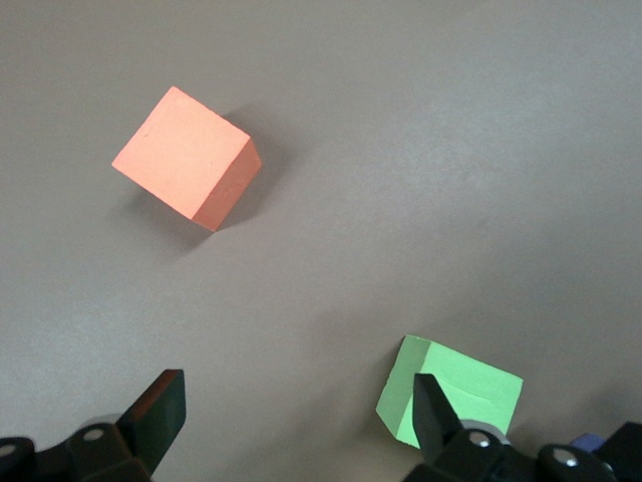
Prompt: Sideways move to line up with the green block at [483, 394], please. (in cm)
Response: right by 10.3 centimeters

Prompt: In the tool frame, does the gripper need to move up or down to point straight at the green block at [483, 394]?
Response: down

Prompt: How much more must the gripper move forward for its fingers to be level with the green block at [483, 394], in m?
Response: 0.060 meters

